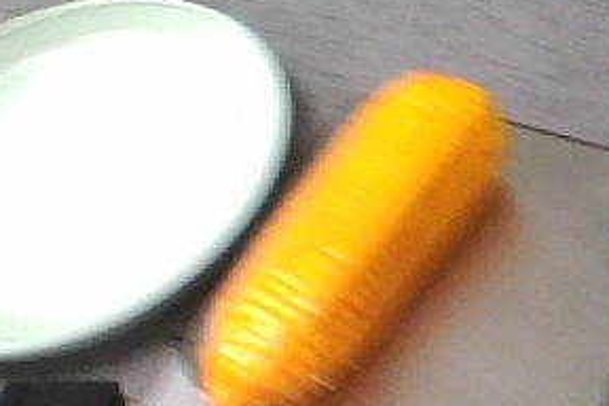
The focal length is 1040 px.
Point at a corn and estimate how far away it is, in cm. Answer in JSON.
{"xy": [404, 178], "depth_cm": 32.1}
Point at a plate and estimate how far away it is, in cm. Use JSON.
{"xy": [62, 170], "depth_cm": 45.8}
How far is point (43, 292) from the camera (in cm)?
41.1
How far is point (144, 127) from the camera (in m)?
0.463
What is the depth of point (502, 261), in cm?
34.0
